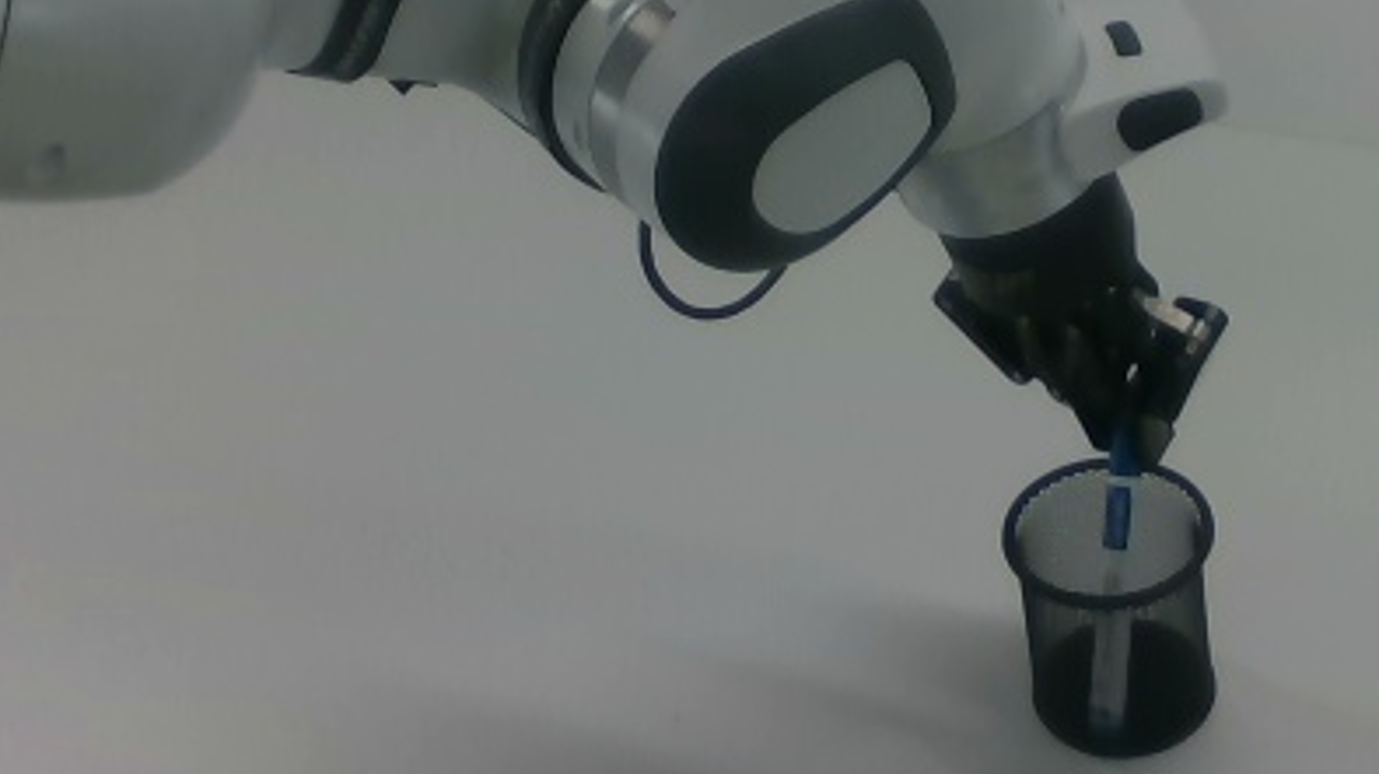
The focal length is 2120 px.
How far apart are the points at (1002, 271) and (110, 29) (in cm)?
37.4
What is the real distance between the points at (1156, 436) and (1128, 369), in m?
0.04
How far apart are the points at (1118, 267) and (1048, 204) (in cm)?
6.1
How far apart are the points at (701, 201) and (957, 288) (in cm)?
23.9
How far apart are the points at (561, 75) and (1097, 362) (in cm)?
26.5
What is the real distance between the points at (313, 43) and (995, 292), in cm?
27.7
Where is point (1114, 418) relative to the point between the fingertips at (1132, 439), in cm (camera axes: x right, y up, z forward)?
-0.7, 0.9, 0.5
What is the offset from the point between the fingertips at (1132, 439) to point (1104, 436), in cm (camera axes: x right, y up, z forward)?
-1.2, 0.1, 0.0
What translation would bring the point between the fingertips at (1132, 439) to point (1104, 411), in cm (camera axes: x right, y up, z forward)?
-1.3, 1.3, -0.3
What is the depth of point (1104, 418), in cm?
93.5
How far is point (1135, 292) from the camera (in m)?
0.84
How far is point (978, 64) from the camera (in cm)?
73.7
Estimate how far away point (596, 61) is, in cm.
71.3
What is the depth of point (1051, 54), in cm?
75.6
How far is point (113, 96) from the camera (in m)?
0.54
